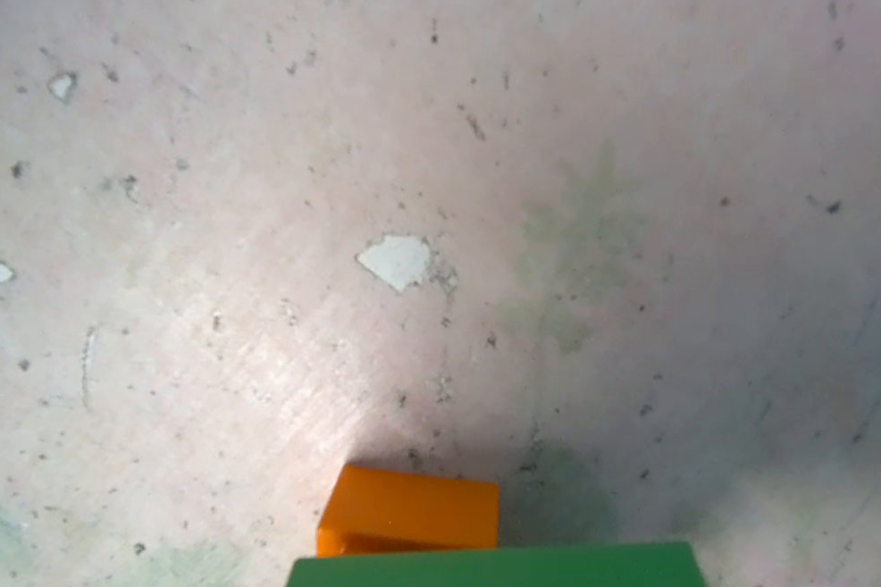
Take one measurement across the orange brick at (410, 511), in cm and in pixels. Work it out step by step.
Physical size ≈ 3.3 cm
Opposite edges: (324, 511), (498, 511)
Apparent size = 498 - 324 = 174 px
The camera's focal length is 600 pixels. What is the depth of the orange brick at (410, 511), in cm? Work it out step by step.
Distance = focal length × physical size / apparent size = 600 × 3.3 / 174 = 11.4 cm
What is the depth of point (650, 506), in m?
0.126
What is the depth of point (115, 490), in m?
0.129
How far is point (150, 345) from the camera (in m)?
0.118
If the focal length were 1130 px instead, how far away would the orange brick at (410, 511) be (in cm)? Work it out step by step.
Distance = focal length × physical size / apparent size = 1130 × 3.3 / 174 = 21.4 cm
